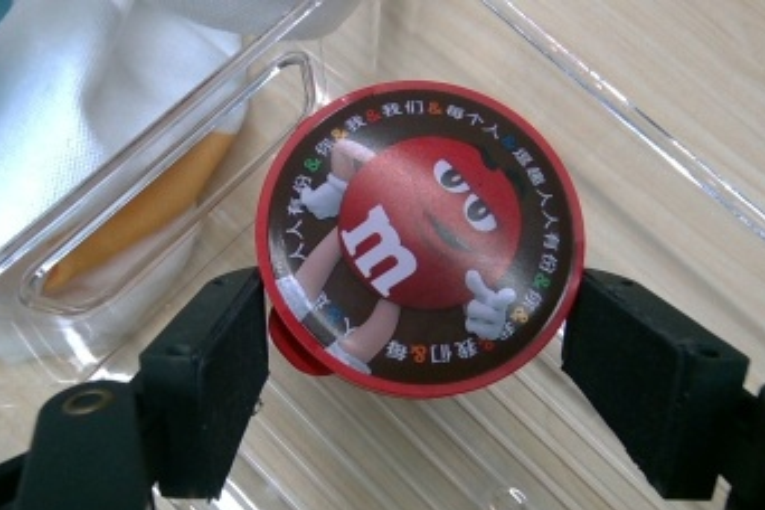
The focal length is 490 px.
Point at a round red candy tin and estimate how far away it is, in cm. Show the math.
Position in the image: (419, 220)
Opposite edges: (258, 239), (582, 239)
Span in pixels = 582 - 258 = 324 px
Physical span ≈ 5.3 cm
Distance = focal length · physical span / span in pixels = 490 · 5.3 / 324 = 8.0 cm
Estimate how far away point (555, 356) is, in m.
0.17
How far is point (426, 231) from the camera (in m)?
0.08
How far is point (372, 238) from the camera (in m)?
0.08
